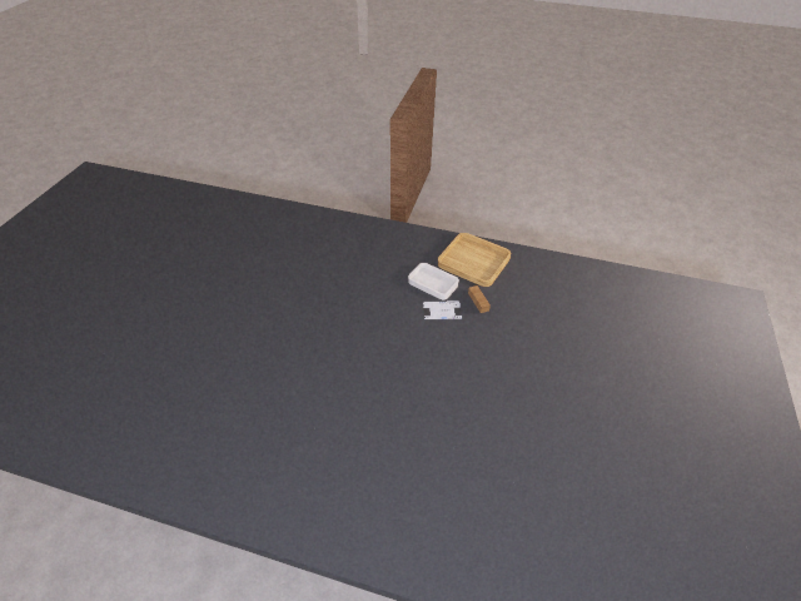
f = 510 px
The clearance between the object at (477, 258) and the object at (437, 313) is 7.6 centimeters.
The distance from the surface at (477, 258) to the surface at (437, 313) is 21.8 centimeters.
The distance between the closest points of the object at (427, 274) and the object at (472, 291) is 3.2 centimeters.
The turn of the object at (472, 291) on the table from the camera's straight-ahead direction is 21°.
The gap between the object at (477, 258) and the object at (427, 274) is 1.9 centimeters.
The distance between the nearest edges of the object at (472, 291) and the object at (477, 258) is 2.3 centimeters.
